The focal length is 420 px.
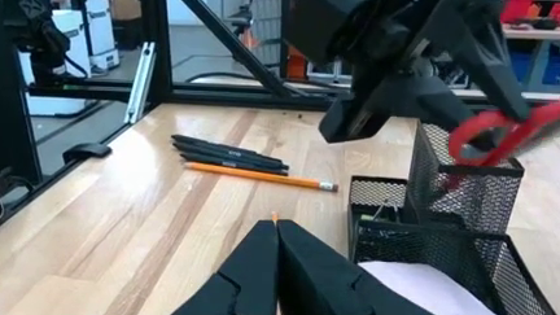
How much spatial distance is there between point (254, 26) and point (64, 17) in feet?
4.777

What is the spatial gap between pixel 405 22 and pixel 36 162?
2.001 meters

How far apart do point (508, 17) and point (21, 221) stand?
2.253 meters

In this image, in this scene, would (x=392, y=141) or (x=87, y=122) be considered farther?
(x=87, y=122)

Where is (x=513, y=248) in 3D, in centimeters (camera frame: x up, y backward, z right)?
(-5.8, -28.3, 14.7)

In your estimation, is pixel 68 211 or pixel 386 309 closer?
pixel 386 309

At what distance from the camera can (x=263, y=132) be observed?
1.968 feet

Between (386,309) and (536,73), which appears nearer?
(386,309)

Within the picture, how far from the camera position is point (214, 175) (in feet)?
1.567

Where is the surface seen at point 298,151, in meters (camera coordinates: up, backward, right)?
(0.008, -0.548, 0.022)

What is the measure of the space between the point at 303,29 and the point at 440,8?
0.258 ft

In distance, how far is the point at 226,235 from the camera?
1.234 feet

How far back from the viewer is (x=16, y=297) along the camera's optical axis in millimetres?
291

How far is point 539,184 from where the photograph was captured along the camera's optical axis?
48.3cm

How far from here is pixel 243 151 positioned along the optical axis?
0.528 meters

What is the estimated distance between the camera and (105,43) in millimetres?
3472

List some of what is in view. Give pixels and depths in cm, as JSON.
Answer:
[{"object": "tall cup", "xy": [464, 195], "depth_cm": 29.5}]

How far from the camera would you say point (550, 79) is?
241.9 cm
